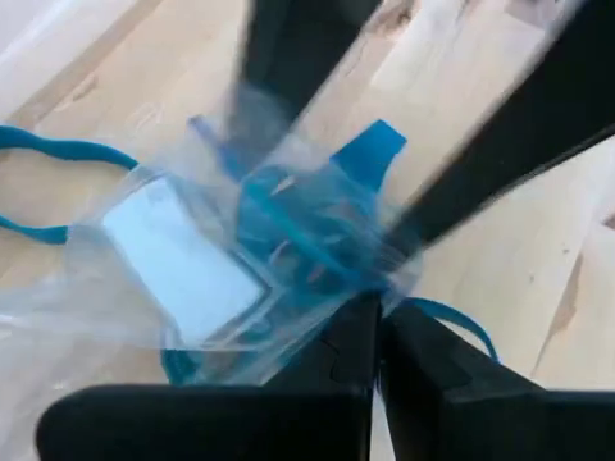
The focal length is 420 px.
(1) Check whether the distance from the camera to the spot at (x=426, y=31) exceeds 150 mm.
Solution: Yes.
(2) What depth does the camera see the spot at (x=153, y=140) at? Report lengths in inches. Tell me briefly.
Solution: The spot at (x=153, y=140) has a depth from the camera of 8.3 in.
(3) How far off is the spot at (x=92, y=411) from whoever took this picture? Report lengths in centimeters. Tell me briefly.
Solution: The spot at (x=92, y=411) is at a depth of 3.6 cm.
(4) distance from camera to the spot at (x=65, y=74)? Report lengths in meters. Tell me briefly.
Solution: Measured from the camera, the spot at (x=65, y=74) is 0.227 m away.
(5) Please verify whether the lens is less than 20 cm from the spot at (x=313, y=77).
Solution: Yes.
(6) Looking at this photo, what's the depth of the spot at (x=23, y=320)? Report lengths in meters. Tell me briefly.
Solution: In this image, the depth of the spot at (x=23, y=320) is roughly 0.179 m.
